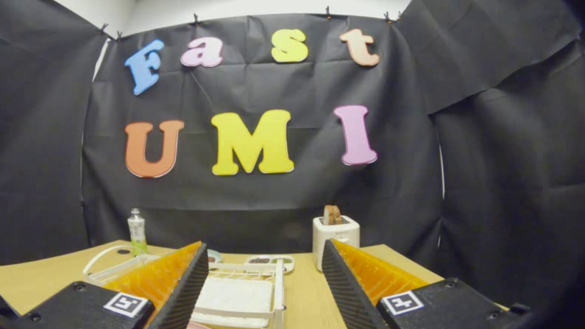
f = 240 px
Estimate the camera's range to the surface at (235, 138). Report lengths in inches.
39.2

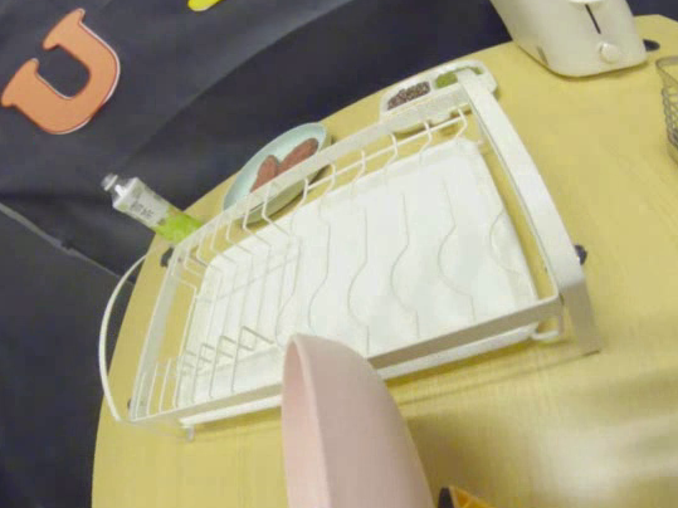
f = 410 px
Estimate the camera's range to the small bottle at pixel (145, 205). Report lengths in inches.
23.1

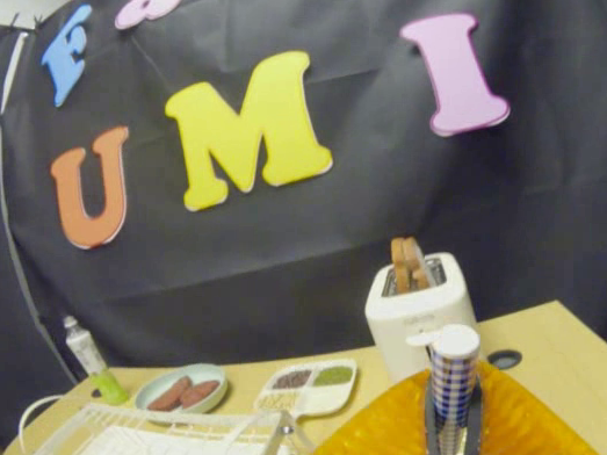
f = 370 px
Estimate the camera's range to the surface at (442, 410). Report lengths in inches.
3.9

